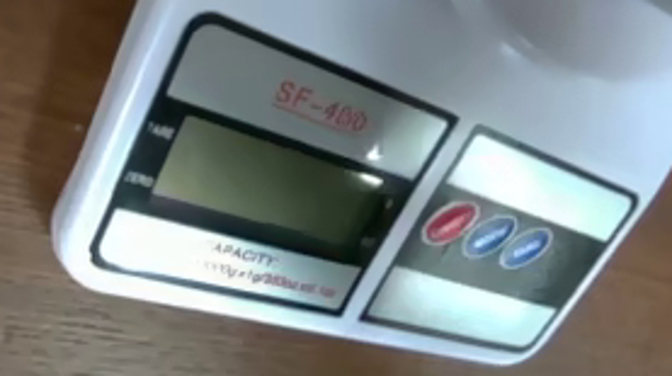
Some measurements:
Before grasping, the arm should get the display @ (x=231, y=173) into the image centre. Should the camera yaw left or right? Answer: Left.
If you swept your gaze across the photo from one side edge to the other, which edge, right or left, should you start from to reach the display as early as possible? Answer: Left.
